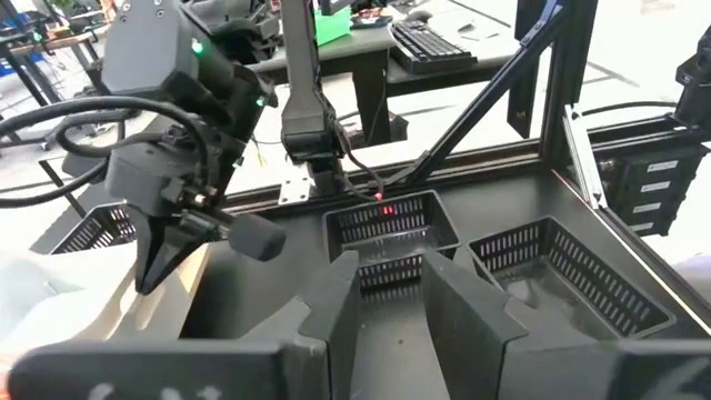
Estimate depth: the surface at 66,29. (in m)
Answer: Approximately 3.489 m.
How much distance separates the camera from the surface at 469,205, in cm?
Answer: I'd estimate 52.7 cm.
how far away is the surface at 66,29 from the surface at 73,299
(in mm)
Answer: About 4396 mm, straight-line.
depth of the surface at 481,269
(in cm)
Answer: Roughly 37.3 cm.
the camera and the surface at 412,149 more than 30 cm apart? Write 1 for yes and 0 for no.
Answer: 1
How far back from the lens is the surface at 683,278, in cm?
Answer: Approximately 37.8 cm.
